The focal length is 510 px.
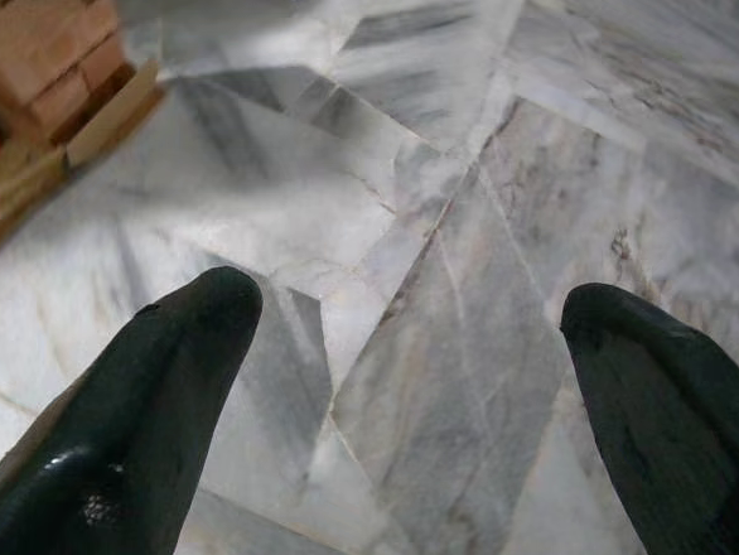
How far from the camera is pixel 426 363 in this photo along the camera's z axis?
0.823 meters

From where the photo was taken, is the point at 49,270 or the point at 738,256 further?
the point at 738,256

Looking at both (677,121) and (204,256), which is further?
(677,121)

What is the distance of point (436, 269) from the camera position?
895mm

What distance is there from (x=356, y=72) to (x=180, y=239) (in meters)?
0.506

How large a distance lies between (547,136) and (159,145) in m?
0.768

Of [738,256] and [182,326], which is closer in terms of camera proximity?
[182,326]

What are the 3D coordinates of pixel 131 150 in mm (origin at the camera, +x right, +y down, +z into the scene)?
(-411, -219, 876)

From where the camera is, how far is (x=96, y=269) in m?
0.781

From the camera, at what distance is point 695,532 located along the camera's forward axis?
6.5cm

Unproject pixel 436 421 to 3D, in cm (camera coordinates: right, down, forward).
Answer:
(10.3, 22.1, 78.8)

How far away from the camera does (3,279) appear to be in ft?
2.452

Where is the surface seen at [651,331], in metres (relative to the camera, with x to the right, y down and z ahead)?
(0.042, 0.008, 0.077)

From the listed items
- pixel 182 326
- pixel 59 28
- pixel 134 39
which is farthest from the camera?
pixel 134 39

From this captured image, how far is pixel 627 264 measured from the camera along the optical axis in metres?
0.973

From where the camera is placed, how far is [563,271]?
37.03 inches

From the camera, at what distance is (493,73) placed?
113.0 cm

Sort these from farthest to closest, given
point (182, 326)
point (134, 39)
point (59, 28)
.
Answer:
1. point (134, 39)
2. point (59, 28)
3. point (182, 326)

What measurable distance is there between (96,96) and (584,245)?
0.894 metres

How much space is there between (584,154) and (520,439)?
0.617 metres

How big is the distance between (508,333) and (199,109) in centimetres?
68.3

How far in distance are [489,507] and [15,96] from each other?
0.893m

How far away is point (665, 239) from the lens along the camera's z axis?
1018 mm
